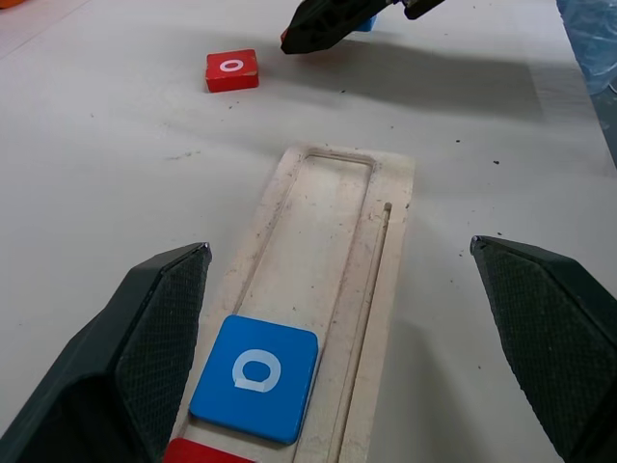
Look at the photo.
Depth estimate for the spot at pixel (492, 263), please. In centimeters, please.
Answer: 9.8
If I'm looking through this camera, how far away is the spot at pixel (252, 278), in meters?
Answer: 0.137
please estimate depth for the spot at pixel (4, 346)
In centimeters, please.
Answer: 12.6
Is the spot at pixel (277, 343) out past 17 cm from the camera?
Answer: no
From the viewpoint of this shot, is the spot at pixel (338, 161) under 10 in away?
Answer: yes
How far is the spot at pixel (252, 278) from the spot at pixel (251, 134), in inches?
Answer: 3.5
